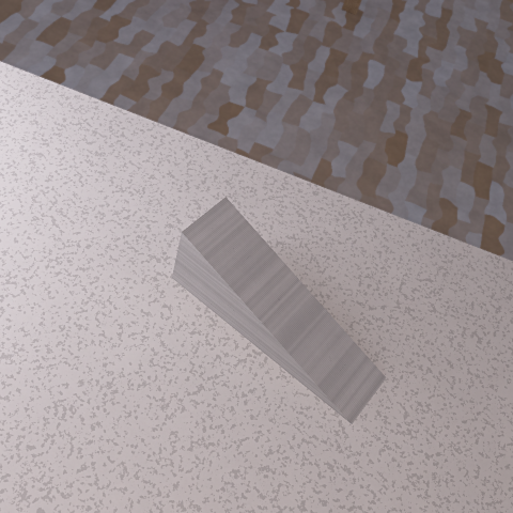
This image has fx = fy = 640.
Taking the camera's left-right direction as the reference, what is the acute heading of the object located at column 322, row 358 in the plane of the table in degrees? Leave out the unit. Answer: 38
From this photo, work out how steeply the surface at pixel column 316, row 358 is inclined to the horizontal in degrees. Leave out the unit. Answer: 18
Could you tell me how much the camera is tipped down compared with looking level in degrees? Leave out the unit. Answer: 51
